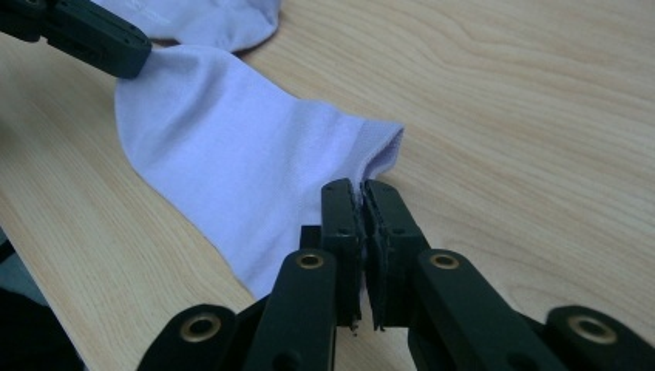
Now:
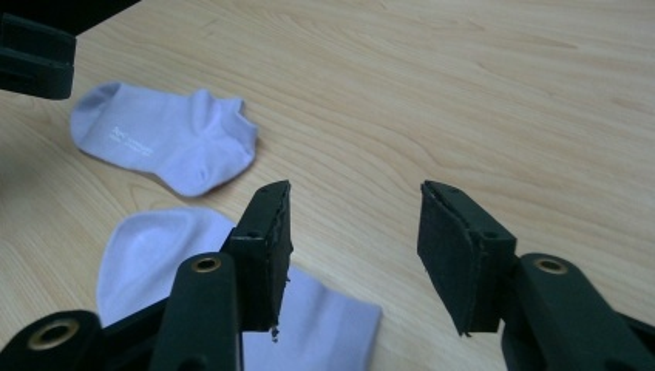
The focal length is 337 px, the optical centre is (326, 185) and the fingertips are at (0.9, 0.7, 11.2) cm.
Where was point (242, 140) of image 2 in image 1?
[264, 9]
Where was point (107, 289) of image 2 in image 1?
[130, 134]
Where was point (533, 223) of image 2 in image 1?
[567, 94]
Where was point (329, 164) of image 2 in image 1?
[355, 37]
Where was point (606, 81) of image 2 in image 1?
out of view
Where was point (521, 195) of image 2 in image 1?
[558, 69]
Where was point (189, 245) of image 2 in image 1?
[207, 92]
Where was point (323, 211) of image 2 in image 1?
[347, 78]
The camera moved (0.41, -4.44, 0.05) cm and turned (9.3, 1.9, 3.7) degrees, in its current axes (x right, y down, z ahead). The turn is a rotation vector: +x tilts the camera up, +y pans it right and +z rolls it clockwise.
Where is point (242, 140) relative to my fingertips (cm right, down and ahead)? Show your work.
Same point in image 1: (264, 9)
Lens distortion: small
With the camera's turn undone = (264, 9) rotated by (-9.3, -1.9, -3.7) degrees = (248, 77)
Parallax in y = 77 - 140 = -63 px
Pixels from centre = 77 - 185 = -108 px
Depth = (focal length * move down - pixels from centre * move ahead) / parallax = (337 * (-4.44) - (-108) * 0.05) / (-63) = (-1496.28 - (-5.4)) / (-63) = -1490.88 / (-63) = 23.7 cm
Right of the camera = (x - centre x) * depth / focal length = (242 - 326) * 23.7 / 337 = -5.9 cm
Down from the camera = (y - centre y) * depth / focal length = (140 - 185) * 23.7 / 337 = -3.2 cm
Offset = (right, down, depth) - fingertips = (-5.9, -3.2, 23.7) - (0.9, 0.7, 11.2) = (-6.8, -3.9, 12.5) cm
Is that point where the fingertips would close? no
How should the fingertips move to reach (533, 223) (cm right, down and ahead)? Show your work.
Same point in image 1: (567, 94)
Lens distortion: small
With the camera's turn undone = (567, 94) rotated by (-9.3, -1.9, -3.7) degrees = (539, 138)
Parallax in y = 138 - 223 = -85 px
Pixels from centre = 138 - 185 = -47 px
Depth = (focal length * move down - pixels from centre * move ahead) / parallax = (337 * (-4.44) - (-47) * 0.05) / (-85) = (-1496.28 - (-2.35)) / (-85) = -1493.93 / (-85) = 17.6 cm
Right of the camera = (x - centre x) * depth / focal length = (533 - 326) * 17.6 / 337 = 10.8 cm
Down from the camera = (y - centre y) * depth / focal length = (223 - 185) * 17.6 / 337 = 2.0 cm
Offset = (right, down, depth) - fingertips = (10.8, 2.0, 17.6) - (0.9, 0.7, 11.2) = (9.9, 1.3, 6.4) cm
Is that point where the fingertips would close? no
